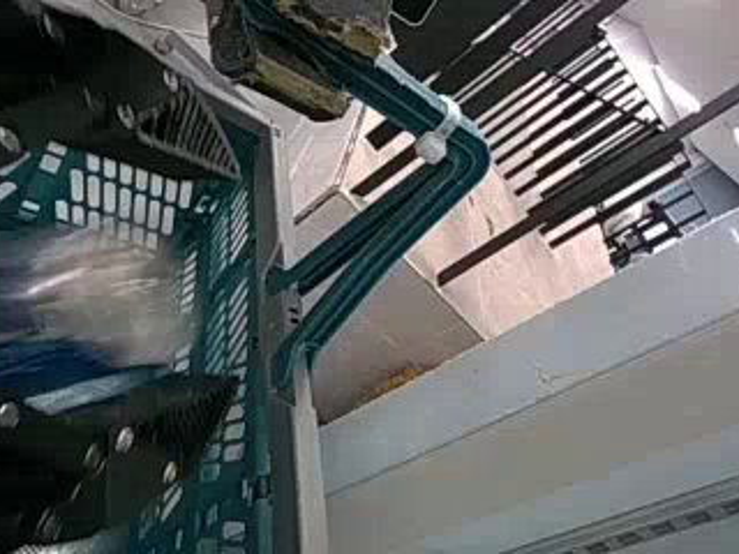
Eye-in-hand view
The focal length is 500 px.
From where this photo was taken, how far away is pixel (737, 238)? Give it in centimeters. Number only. 15.2
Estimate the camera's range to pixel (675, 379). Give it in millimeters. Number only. 151
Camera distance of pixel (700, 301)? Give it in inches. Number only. 5.7
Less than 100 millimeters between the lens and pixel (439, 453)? No
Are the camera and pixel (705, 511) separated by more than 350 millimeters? No
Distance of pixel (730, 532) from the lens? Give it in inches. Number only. 7.6
